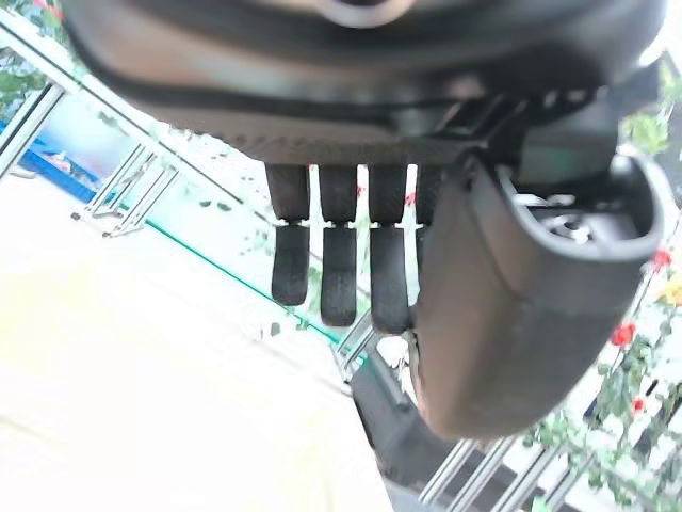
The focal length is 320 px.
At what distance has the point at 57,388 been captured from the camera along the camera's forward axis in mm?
282

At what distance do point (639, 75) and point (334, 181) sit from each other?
96mm

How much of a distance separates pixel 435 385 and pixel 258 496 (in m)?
0.330

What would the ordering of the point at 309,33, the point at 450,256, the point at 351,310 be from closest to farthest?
1. the point at 309,33
2. the point at 450,256
3. the point at 351,310

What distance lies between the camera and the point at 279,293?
0.134 m

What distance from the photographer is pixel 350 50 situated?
0.042 m

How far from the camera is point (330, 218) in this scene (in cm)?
13.9

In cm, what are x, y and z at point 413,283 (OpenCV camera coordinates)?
(2.3, 0.8, 14.1)

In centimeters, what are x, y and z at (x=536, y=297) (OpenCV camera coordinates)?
(2.8, 0.5, 5.3)

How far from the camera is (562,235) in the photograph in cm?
5.2

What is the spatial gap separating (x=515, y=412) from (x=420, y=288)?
0.112 ft

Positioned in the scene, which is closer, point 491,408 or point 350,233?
point 491,408

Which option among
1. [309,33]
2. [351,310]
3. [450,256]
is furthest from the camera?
[351,310]

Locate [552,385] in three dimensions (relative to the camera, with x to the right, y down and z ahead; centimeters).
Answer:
(3.9, 2.4, 6.6)

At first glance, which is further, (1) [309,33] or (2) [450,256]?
(2) [450,256]

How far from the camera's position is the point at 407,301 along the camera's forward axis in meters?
0.132

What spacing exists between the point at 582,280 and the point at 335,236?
103 millimetres

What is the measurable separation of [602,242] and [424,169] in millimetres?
76

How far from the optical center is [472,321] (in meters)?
0.063

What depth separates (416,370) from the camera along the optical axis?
0.300 ft

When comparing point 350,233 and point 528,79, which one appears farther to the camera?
point 350,233

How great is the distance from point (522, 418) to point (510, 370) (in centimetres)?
1.8

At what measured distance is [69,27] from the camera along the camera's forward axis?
0.043m
